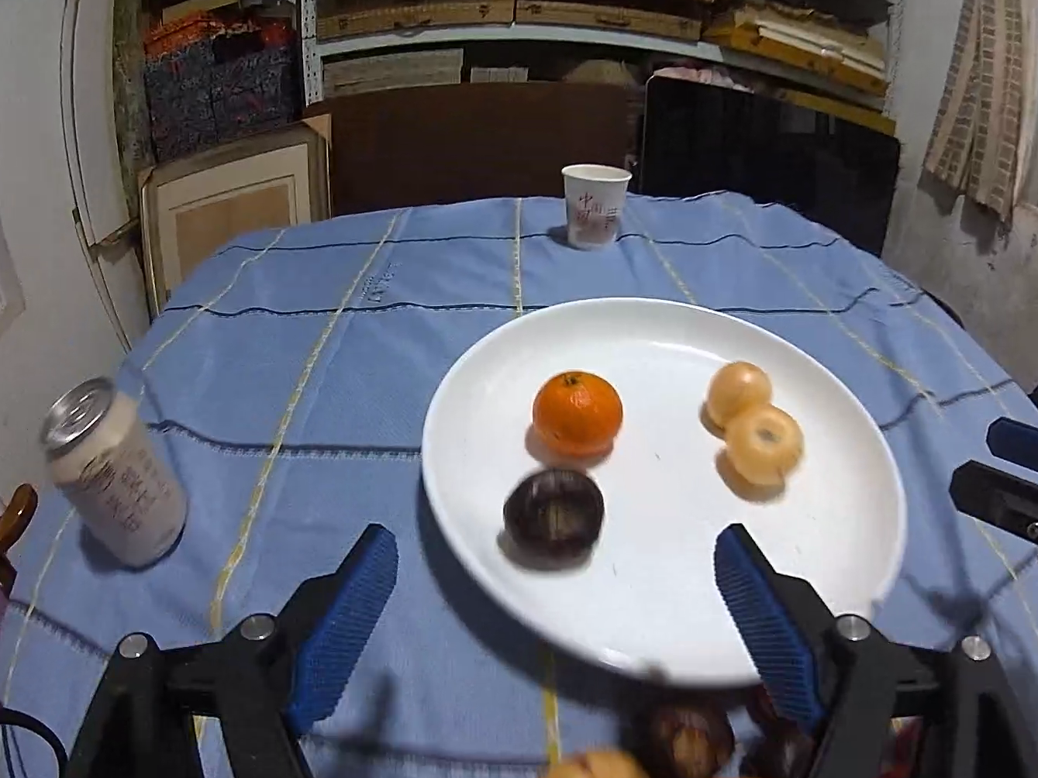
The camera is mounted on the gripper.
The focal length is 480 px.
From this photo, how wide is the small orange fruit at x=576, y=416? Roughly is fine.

Somewhere near 45 mm.

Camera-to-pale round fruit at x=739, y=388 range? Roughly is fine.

Around 254 mm.

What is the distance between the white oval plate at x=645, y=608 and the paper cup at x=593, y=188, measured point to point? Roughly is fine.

About 396 mm, straight-line.

